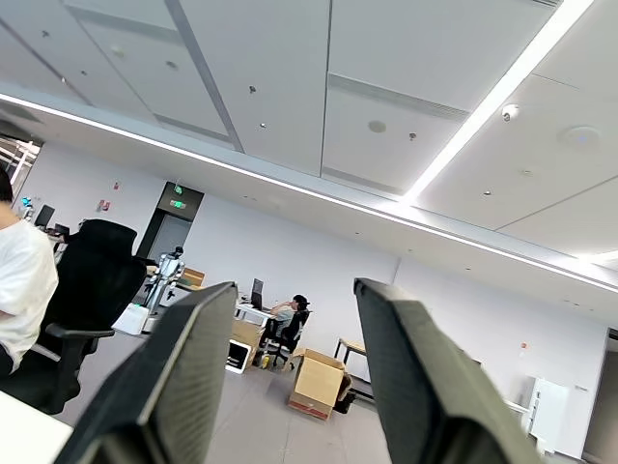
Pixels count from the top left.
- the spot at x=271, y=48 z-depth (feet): 6
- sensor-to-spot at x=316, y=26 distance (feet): 5
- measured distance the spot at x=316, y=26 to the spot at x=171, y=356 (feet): 7
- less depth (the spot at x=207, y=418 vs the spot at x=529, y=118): spot at x=207, y=418
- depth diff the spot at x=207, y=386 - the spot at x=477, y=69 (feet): -5
